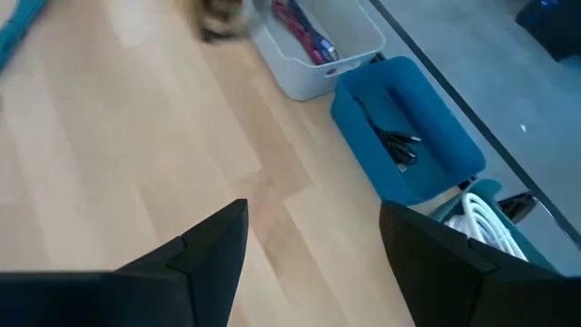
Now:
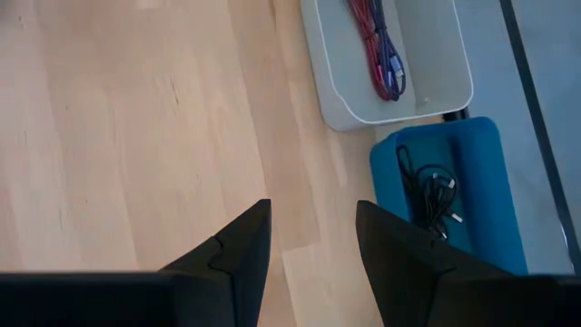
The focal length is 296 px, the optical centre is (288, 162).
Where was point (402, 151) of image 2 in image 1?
[357, 102]
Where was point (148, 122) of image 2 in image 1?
[146, 123]
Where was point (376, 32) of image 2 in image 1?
[304, 31]
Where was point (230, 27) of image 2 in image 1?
[196, 50]
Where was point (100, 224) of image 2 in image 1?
[118, 210]
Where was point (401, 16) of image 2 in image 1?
[319, 20]
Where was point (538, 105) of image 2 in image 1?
[469, 106]
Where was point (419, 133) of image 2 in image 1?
[361, 84]
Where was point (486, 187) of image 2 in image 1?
[426, 108]
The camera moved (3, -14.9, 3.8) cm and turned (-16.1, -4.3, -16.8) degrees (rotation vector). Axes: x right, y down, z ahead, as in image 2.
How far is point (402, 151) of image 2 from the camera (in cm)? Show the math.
Same point in image 1: (357, 102)
Lens distortion: small
Without the rotation = (357, 102) rotated by (16.1, 4.3, 16.8) degrees = (418, 36)
Shift in y = 36 − 151 = -115 px
Pixels from centre = 36 − 162 = -126 px
Depth = (focal length × move down − pixels from centre × move ahead) / shift = (296 × (-14.9) − (-126) × 3.8) / (-115) = (-4410.4 − (-478.8)) / (-115) = -3931.6 / (-115) = 34.2 cm
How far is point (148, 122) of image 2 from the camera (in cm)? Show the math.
Same point in image 1: (146, 123)
Lens distortion: small
Without the rotation = (146, 123) rotated by (16.1, 4.3, 16.8) degrees = (191, -4)
Shift in y = -4 − 122 = -126 px
Pixels from centre = -4 − 162 = -166 px
Depth = (focal length × move down − pixels from centre × move ahead) / shift = (296 × (-14.9) − (-166) × 3.8) / (-126) = (-4410.4 − (-630.8)) / (-126) = -3779.6 / (-126) = 30.0 cm
